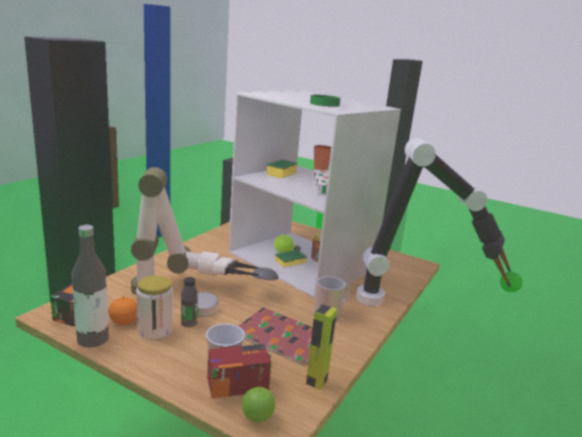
Question: At what distance from the camera does the jar seen at column 154, row 307 appear (meters)? No need to be exact.
Answer: It's 1.2 m away.

Question: From the camera's point of view, is the cup seen at column 321, row 157 more than 3 m away? (Y/N)
Answer: N

Question: distance from camera to the bottle seen at column 188, row 303 (meters)? No need to be exact.
Answer: Close to 1.3 m.

Question: In this photo, does the ball seen at column 513, row 281 lie less than 0.7 m from the point the shot was taken from? (Y/N)
Answer: N

Question: farther from camera: the surface at column 261, row 253 or the surface at column 95, row 115?
Answer: the surface at column 95, row 115

Question: What depth would a depth sensor at the camera report for the surface at column 378, row 150 (meters)? No need to be exact.
Answer: Estimated at 1.5 m.

Question: Which is more close to camera, the surface at column 394, row 164 or the surface at column 337, row 292?
Answer: The surface at column 337, row 292 is closer to the camera.

Question: how far is the ball seen at column 513, row 281 from the jar seen at column 154, row 307 in real life
Answer in meters. No need to be exact.
Answer: I'd say 1.1 m.

